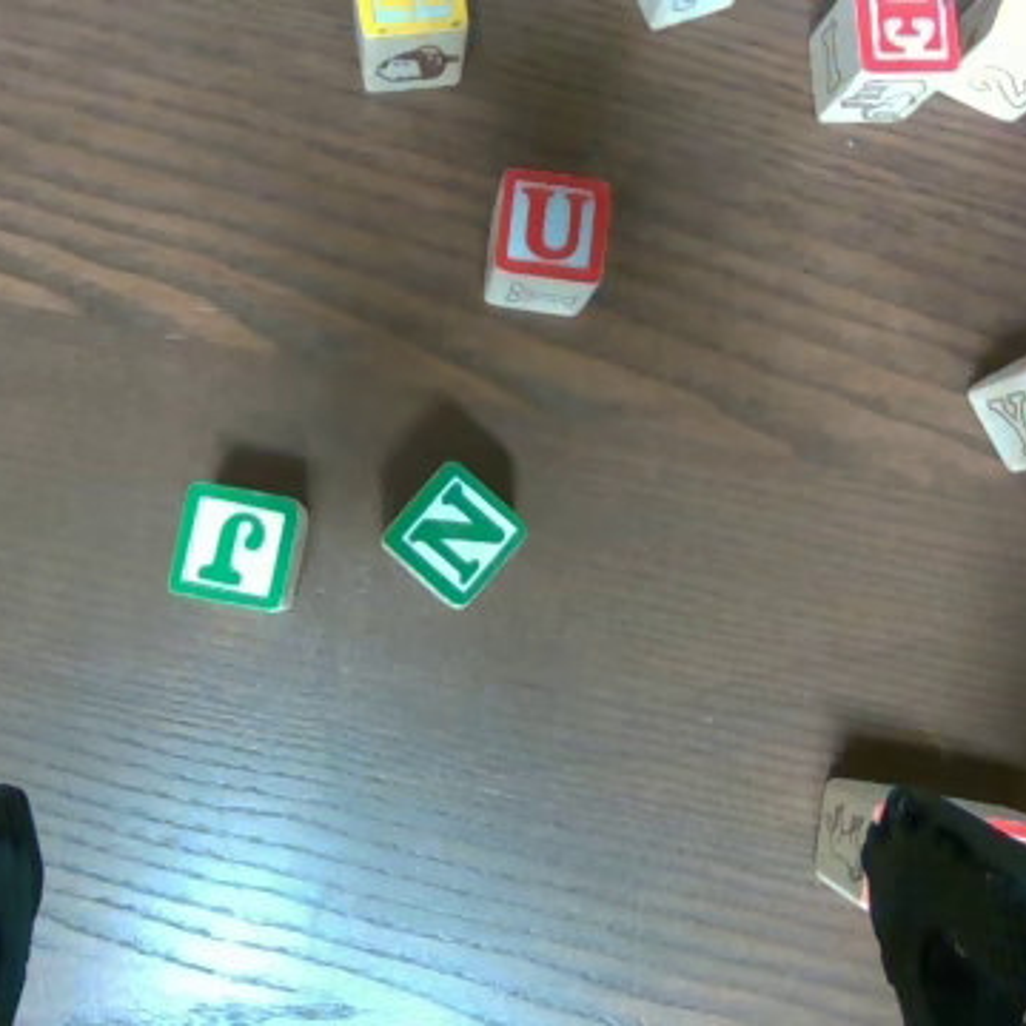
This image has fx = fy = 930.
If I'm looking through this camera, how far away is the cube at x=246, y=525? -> Roughly 24.3 centimeters.
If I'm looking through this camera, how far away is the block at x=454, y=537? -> Roughly 24.6 centimeters.
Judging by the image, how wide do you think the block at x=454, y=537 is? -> The block at x=454, y=537: about 2.9 centimeters.
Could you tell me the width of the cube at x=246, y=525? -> The cube at x=246, y=525: about 3.2 centimeters.
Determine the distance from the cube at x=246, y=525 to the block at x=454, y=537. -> The distance is about 5.5 centimeters.
